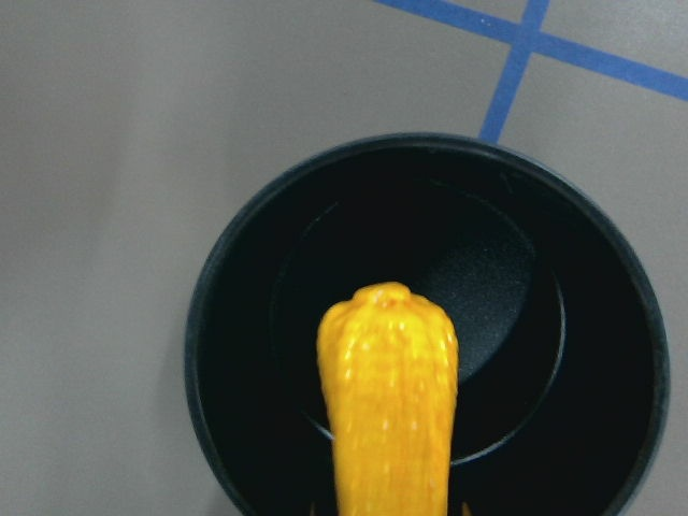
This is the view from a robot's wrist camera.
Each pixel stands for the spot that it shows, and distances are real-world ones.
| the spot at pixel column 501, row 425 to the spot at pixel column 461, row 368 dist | 4 cm |
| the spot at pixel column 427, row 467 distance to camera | 19 cm |
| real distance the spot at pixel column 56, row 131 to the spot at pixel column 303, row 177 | 18 cm |
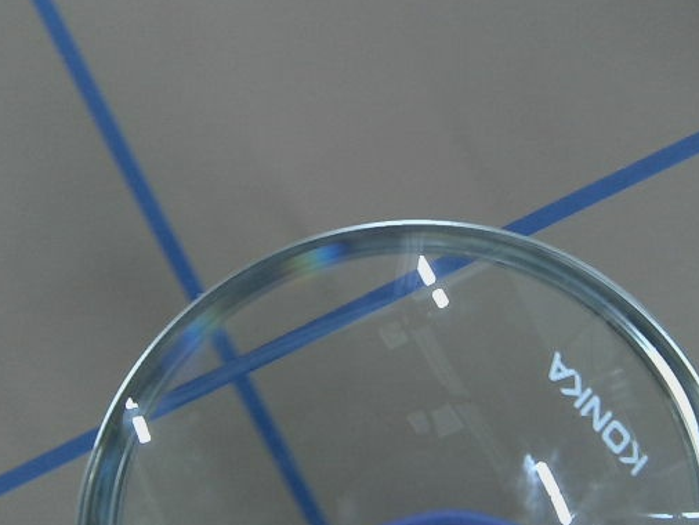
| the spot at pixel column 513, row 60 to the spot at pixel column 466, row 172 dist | 6 cm |
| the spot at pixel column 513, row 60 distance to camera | 33 cm |
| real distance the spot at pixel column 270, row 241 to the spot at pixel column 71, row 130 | 12 cm |
